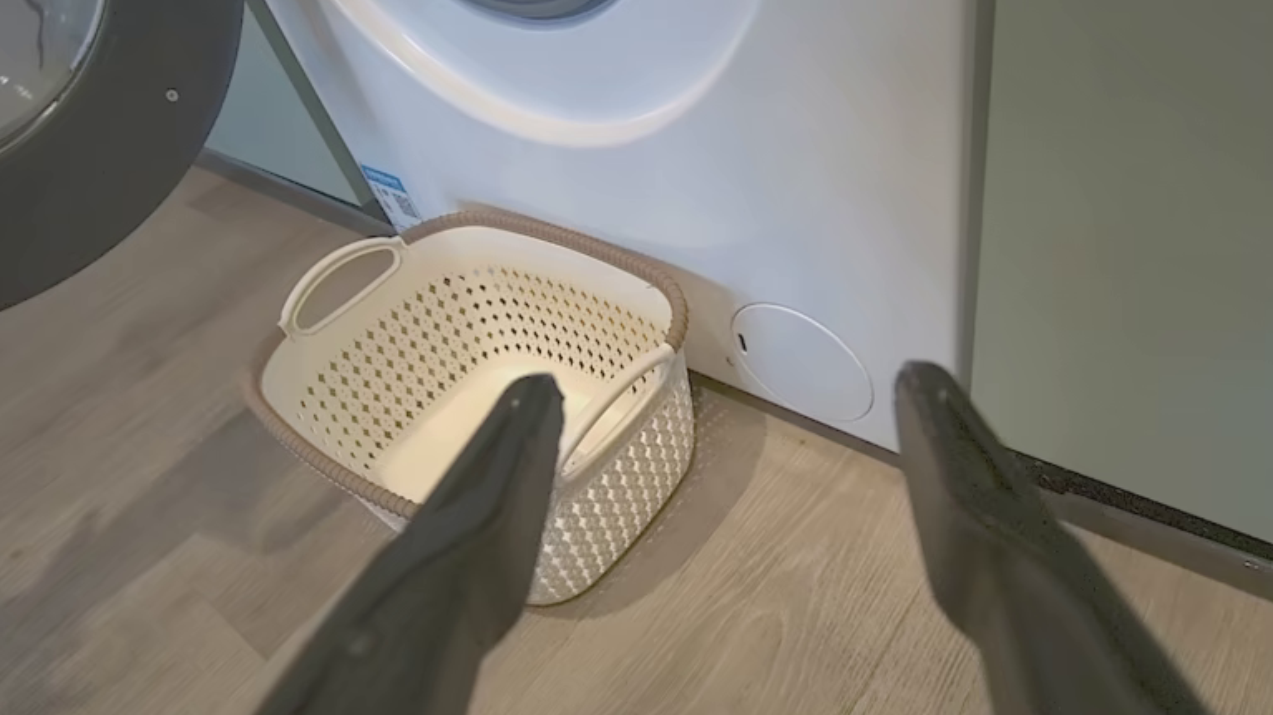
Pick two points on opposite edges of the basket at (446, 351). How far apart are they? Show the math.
True size: about 30.8 cm
Opposite edges: (306, 274), (678, 480)
Size in pixels = sqrt((678 - 306)^2 + (480 - 274)^2) = 425 px
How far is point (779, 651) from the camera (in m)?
0.480
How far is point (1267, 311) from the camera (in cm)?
31.9
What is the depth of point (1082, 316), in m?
0.373
